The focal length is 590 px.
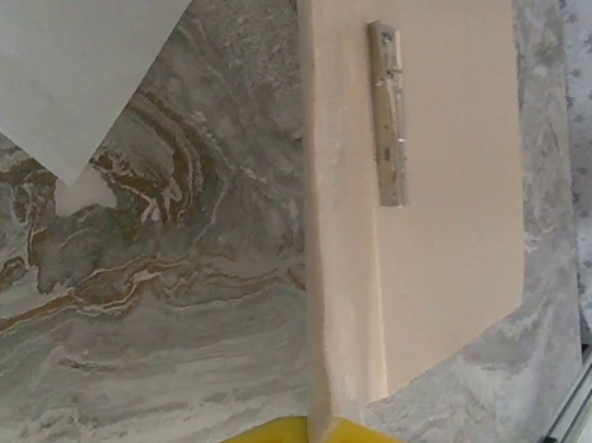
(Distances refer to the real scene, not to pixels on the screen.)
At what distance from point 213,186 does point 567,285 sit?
516 mm

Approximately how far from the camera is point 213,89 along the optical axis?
229 mm

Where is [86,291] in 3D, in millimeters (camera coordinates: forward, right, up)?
(185, -66, -22)

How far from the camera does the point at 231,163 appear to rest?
0.235 meters

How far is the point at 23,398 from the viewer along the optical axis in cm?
16.8

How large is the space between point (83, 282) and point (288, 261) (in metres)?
0.100

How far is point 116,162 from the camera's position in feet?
0.638

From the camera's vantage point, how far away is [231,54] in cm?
23.6

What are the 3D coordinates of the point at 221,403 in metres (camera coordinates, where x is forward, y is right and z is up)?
(0.228, -0.029, -0.071)

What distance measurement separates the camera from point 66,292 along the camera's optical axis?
18.0 cm

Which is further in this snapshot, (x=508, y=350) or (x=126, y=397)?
(x=508, y=350)

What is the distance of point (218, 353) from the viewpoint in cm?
22.8

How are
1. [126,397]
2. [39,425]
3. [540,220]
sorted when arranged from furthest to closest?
[540,220], [126,397], [39,425]

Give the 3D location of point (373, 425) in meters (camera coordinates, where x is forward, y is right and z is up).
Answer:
(0.315, 0.042, -0.111)

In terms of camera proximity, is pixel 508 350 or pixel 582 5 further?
pixel 582 5

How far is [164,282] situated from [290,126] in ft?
0.313

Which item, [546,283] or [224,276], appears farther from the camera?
[546,283]

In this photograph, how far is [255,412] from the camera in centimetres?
24.3

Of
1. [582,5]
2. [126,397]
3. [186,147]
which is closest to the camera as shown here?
[126,397]

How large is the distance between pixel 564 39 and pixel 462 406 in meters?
0.429

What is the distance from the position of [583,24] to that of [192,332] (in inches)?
25.33

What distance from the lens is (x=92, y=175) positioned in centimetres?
18.7

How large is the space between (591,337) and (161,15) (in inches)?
27.34
